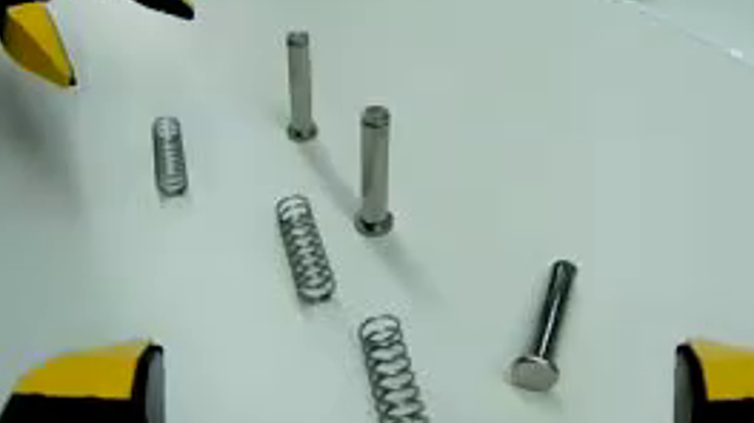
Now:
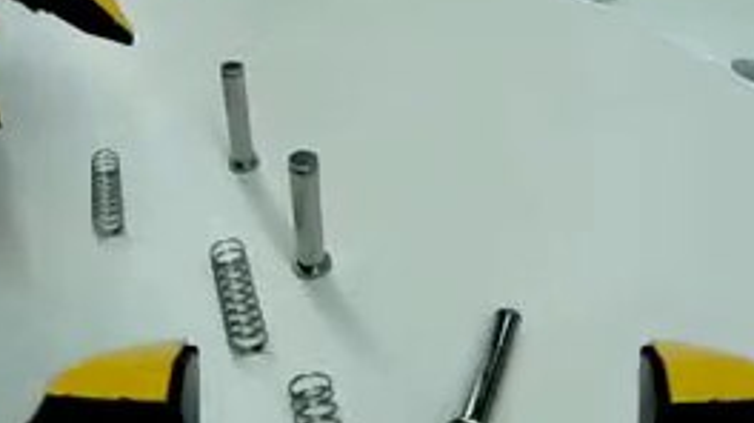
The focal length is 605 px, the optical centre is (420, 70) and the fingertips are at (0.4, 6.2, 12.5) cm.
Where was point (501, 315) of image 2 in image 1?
[558, 267]
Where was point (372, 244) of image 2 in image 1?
[431, 205]
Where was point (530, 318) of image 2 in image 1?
[582, 272]
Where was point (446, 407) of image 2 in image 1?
[510, 349]
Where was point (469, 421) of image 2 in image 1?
[536, 359]
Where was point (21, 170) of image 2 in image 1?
[79, 134]
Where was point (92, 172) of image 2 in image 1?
[154, 137]
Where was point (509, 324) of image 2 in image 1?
[566, 275]
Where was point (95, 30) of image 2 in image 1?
[157, 4]
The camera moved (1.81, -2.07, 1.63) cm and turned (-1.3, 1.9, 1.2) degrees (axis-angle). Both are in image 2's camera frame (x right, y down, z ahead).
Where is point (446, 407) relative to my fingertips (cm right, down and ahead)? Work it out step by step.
In image 1: (510, 349)
Lens distortion: too large to triangulate
Depth by eye ≈ 18.6 cm
Right of the camera ≈ 0.9 cm
Down from the camera ≈ 11.6 cm
Offset = (right, down, depth) - fingertips = (0.9, 11.6, 18.6) - (0.4, 6.2, 12.5) = (0.5, 5.4, 6.1) cm
Between the fingers? no
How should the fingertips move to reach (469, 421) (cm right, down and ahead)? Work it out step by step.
In image 1: (536, 359)
Lens distortion: too large to triangulate
Depth by eye ≈ 16.8 cm
Right of the camera ≈ 1.6 cm
Down from the camera ≈ 11.1 cm
Offset = (right, down, depth) - fingertips = (1.6, 11.1, 16.8) - (0.4, 6.2, 12.5) = (1.2, 4.9, 4.3) cm
Between the fingers? no
